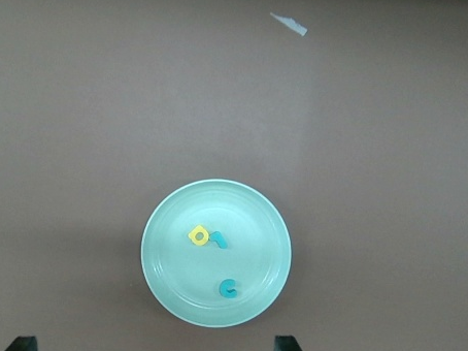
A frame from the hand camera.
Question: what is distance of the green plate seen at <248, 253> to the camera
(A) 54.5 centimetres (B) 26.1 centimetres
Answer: (A) 54.5 centimetres

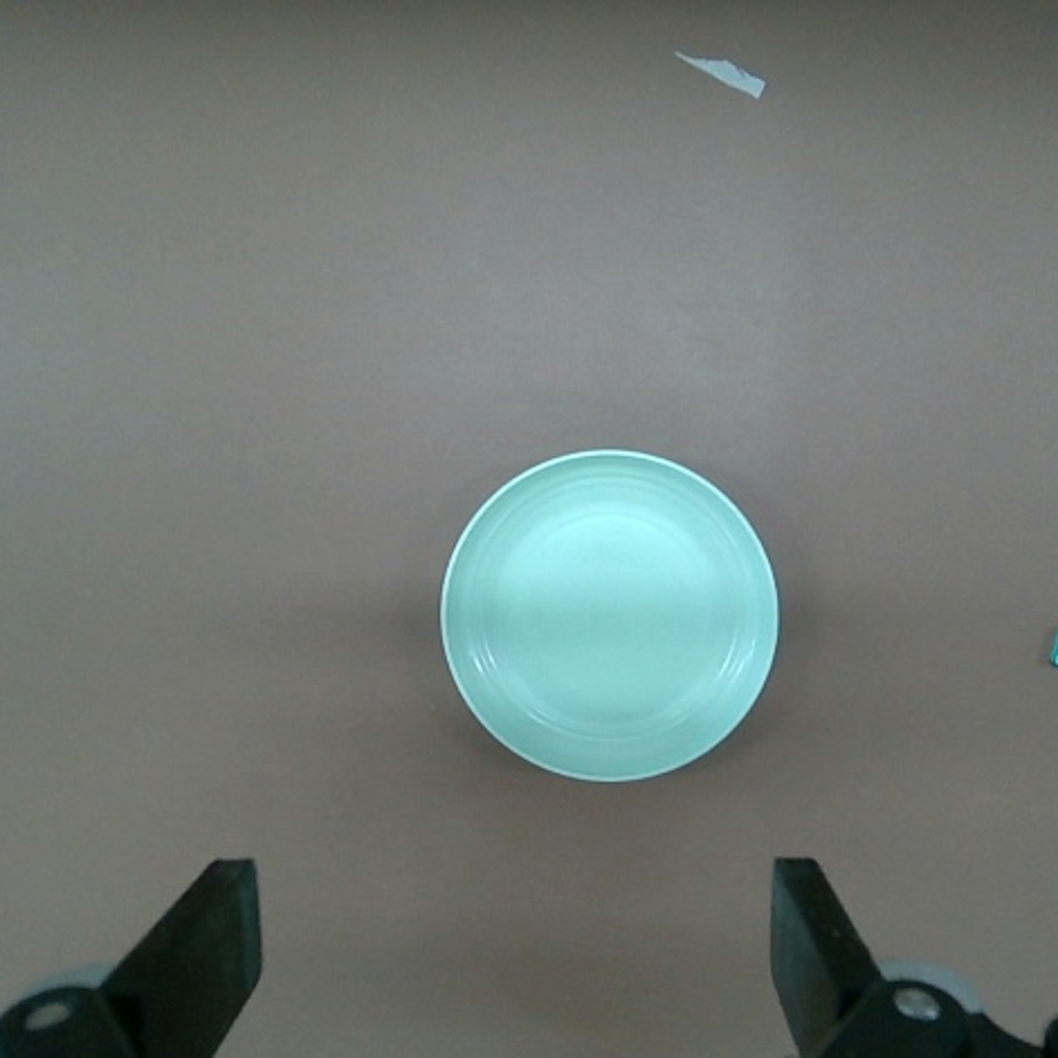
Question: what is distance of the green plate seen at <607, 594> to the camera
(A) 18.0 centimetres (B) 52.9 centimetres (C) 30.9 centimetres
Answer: (B) 52.9 centimetres

